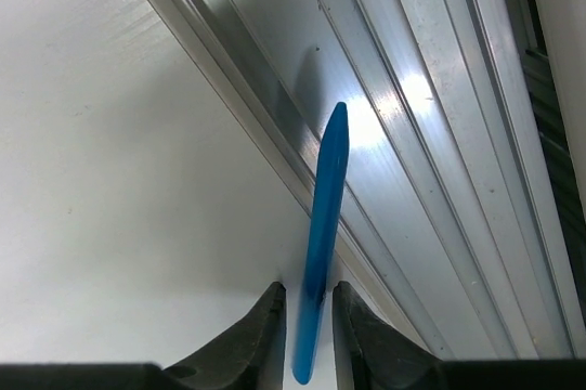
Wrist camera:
Q: I want to know the distance between the gripper fingertips and the blue pen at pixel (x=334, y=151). Report lengths in cm.
A: around 5.5 cm
